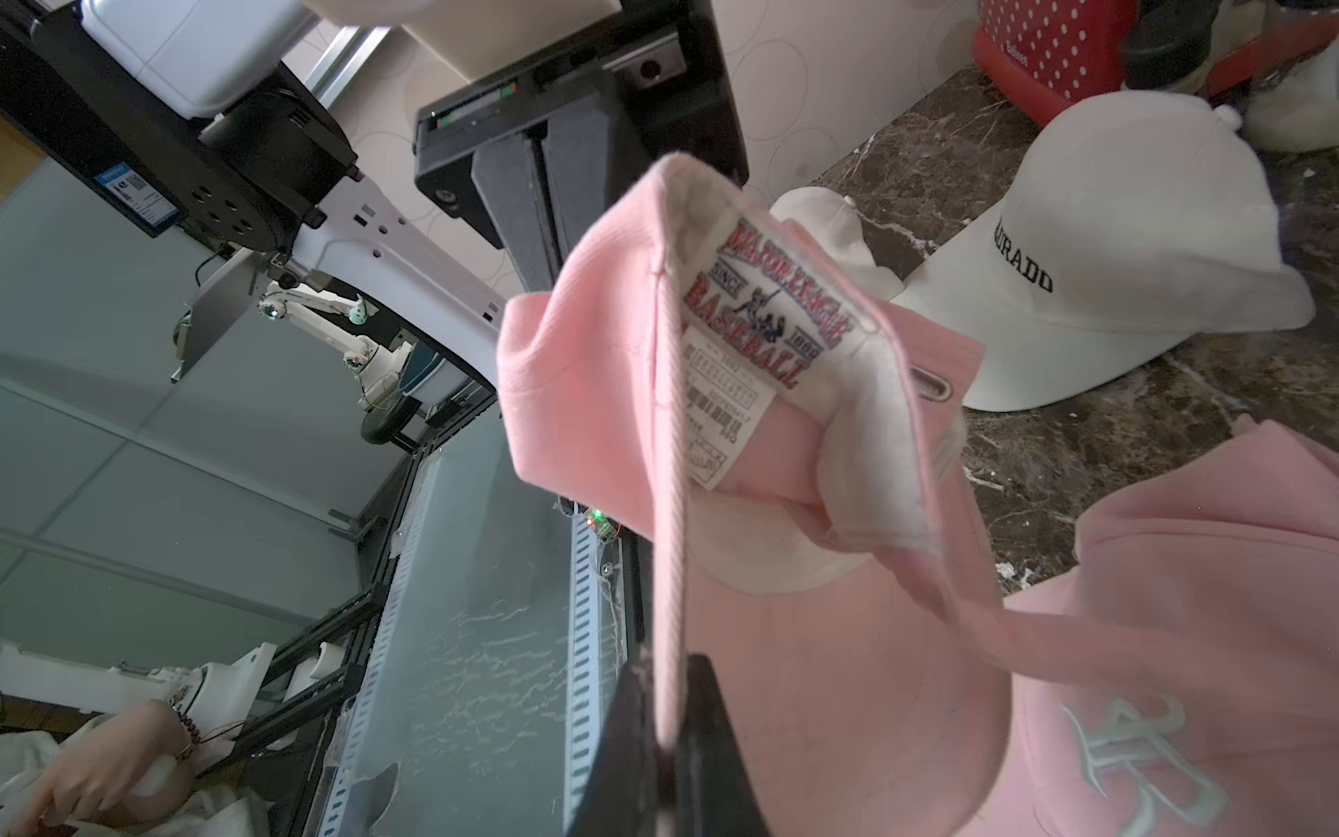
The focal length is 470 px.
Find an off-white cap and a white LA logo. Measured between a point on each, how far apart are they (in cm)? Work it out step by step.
Off-white cap: pixel (1123, 254), depth ~ 24.4 cm
White LA logo: pixel (1132, 730), depth ~ 16.3 cm
Offset in the image plane ~ 19.7 cm
Depth offset = 24.4 - 16.3 = 8.1 cm
Straight-line distance = sqrt(offset in the image plane**2 + depth offset**2) = sqrt(19.7**2 + 8.1**2) = 21.3 cm
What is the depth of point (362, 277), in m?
0.344
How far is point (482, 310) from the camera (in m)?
0.390
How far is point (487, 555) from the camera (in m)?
0.604
